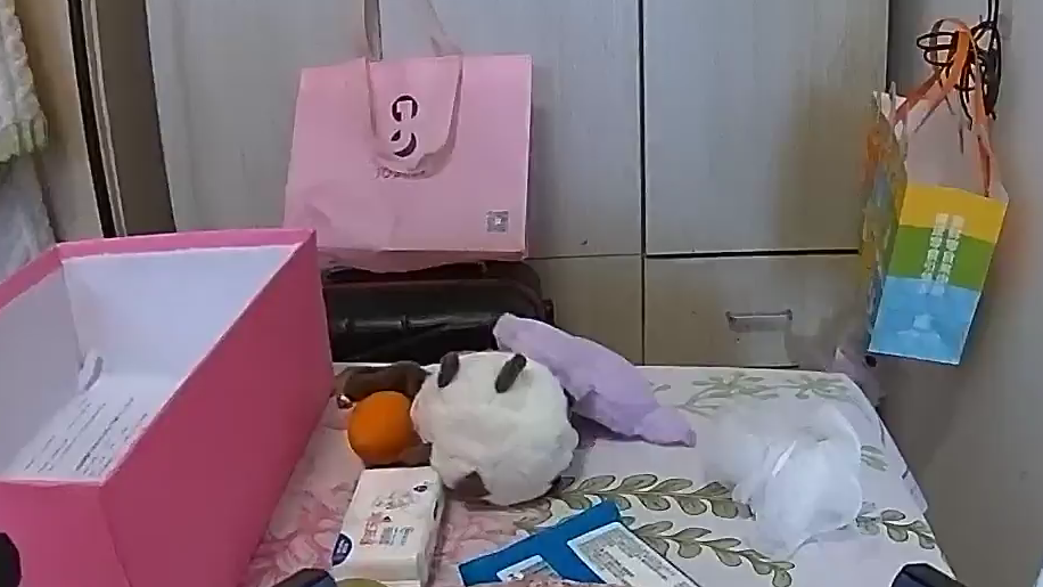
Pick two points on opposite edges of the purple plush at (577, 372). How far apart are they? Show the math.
Physical size ≈ 13.2 cm
Edges: (497, 323), (694, 444)
Apparent size = √((694 - 497)² + (444 - 323)²) = 231 px
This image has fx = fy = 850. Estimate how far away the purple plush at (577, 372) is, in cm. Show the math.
Depth = focal length · physical size / apparent size = 850 · 13.2 / 231 = 48.6 cm
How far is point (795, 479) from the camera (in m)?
0.40
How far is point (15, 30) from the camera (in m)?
0.99
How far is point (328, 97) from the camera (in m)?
1.02
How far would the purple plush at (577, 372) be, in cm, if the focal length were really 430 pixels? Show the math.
Depth = focal length · physical size / apparent size = 430 · 13.2 / 231 = 24.6 cm
